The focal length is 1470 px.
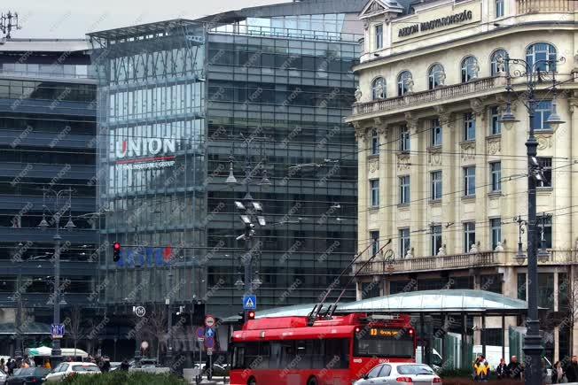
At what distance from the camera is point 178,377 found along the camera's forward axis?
3566 cm

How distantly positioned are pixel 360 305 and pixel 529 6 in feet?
72.0

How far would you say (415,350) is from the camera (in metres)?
48.2

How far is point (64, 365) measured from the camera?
57.9 meters

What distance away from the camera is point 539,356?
40.2 m

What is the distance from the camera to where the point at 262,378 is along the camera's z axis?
5362 centimetres

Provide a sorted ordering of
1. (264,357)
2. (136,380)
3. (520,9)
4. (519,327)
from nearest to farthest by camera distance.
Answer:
(136,380)
(264,357)
(519,327)
(520,9)

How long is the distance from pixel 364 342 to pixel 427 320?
1347 cm

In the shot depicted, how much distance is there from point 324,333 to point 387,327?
238 cm

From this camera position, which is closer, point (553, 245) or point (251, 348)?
point (251, 348)

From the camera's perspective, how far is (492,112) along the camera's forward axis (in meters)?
77.9

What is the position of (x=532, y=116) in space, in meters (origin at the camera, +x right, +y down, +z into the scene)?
(6.91, -2.17, 41.91)

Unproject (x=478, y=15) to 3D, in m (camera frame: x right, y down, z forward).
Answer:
(10.09, -9.45, 78.62)

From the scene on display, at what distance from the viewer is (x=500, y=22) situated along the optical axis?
76.8m

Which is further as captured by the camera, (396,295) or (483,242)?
(483,242)

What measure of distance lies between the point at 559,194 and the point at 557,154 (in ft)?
6.69

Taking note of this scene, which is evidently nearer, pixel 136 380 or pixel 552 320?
pixel 136 380

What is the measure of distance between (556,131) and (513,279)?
787 centimetres

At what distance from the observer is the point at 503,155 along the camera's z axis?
76.6 metres

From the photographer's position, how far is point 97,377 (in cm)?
3597

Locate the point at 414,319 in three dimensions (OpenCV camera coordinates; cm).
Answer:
(530, 536, 6234)

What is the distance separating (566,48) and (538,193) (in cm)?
753

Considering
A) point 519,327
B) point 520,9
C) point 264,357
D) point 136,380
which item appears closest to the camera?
point 136,380
